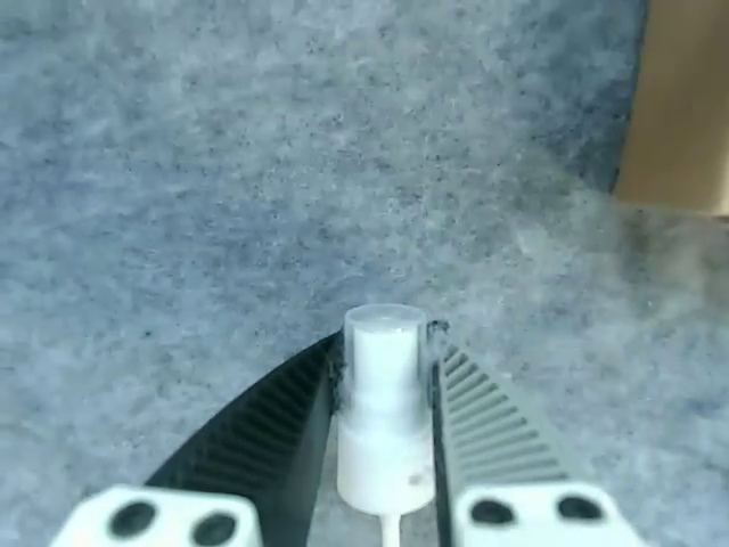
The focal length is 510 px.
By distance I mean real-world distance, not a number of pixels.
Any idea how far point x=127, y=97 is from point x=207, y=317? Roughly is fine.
Approximately 58 millimetres.

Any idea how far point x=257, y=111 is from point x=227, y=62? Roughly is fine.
Approximately 13 millimetres.

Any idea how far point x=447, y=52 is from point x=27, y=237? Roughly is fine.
Approximately 115 millimetres.

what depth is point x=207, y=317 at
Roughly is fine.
The depth is 136 millimetres.

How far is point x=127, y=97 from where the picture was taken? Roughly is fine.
The depth is 125 millimetres.

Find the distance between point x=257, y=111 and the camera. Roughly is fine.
Roughly 124 millimetres.

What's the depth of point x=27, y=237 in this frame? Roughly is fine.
Looks like 133 millimetres.

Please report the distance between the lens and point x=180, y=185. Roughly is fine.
The depth is 129 millimetres.

